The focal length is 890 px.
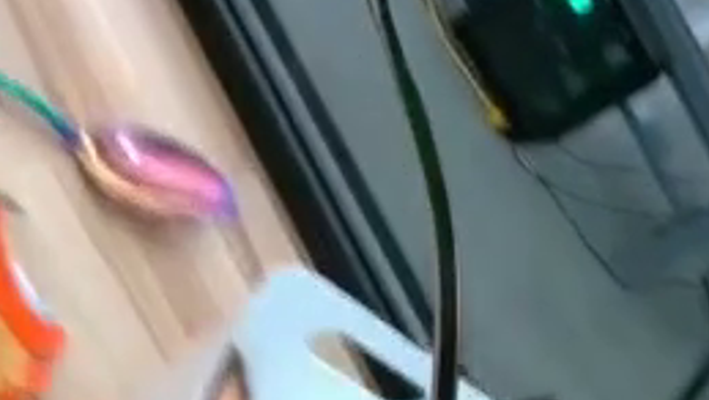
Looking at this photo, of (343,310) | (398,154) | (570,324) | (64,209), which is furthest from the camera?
(570,324)

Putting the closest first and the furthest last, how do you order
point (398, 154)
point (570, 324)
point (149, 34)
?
point (149, 34), point (398, 154), point (570, 324)

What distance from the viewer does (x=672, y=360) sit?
3.06 meters

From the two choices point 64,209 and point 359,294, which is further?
point 359,294

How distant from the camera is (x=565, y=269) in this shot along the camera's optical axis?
2.77 m

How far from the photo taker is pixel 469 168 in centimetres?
258.9

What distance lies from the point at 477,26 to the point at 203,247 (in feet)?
8.45

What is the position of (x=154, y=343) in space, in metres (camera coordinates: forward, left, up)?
(0.339, 0.077, -0.056)

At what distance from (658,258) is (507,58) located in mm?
908

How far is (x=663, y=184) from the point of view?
3096 millimetres

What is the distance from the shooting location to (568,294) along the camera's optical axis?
105.89 inches

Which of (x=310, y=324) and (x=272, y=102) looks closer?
(x=310, y=324)

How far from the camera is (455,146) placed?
2.59 m

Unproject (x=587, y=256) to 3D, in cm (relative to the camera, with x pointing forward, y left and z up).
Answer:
(292.3, -76.7, -18.8)

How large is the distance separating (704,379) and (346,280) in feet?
10.29

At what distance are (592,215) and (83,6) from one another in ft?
9.19

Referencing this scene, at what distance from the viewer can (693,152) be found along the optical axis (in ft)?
9.93

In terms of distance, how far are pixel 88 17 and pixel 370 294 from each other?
7.04 inches

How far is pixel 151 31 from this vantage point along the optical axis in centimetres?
42.7

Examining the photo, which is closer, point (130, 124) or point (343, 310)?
point (343, 310)

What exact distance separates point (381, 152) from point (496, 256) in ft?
1.53

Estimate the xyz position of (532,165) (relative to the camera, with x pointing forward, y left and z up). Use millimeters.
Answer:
(2933, -581, 106)

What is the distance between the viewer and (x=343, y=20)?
8.048ft
